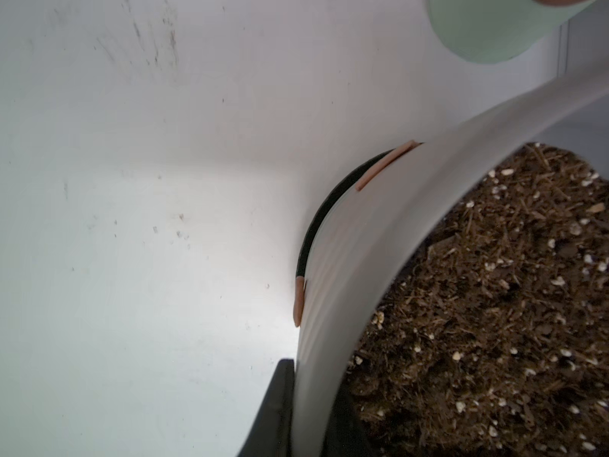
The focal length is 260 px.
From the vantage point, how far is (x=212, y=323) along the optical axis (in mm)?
244

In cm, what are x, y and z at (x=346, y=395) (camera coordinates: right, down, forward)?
(1.2, 4.6, 7.5)

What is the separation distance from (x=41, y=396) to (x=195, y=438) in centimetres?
15.9

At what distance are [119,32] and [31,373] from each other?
0.31m

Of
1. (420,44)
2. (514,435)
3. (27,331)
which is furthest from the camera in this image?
(27,331)

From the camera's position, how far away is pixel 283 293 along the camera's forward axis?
238 millimetres

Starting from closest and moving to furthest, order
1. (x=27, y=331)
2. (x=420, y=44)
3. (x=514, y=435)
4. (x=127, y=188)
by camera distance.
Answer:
(x=514, y=435) < (x=420, y=44) < (x=127, y=188) < (x=27, y=331)

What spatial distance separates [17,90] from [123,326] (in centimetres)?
21.8

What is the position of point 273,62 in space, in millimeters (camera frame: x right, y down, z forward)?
(-26, -132, 216)

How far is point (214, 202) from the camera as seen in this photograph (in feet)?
0.76

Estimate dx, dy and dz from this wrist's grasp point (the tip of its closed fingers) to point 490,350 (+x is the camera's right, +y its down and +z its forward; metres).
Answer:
(0.106, 0.017, 0.051)

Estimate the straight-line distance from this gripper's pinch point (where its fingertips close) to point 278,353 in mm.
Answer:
163

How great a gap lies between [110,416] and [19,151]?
0.25m

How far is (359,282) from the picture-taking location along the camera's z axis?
0.06 meters

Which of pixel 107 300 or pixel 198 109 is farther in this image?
pixel 107 300

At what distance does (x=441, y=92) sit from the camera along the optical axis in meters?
0.21

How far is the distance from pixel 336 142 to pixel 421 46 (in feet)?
0.33

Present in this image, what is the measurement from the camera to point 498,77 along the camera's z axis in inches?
8.23

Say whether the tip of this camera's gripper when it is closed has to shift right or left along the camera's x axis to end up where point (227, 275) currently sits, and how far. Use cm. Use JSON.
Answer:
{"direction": "left", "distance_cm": 7.3}

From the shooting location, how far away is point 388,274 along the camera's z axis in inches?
2.42

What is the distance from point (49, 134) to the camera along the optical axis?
9.09 inches

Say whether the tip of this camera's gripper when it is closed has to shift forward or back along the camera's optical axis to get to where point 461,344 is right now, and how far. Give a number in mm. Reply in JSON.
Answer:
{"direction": "forward", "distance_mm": 54}

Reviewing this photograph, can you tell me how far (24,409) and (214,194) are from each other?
0.28 metres

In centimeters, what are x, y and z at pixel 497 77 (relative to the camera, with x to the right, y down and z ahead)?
(16.2, -11.8, 20.9)

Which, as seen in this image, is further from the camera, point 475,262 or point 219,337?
point 219,337

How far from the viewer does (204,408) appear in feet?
0.83

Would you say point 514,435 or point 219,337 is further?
point 219,337
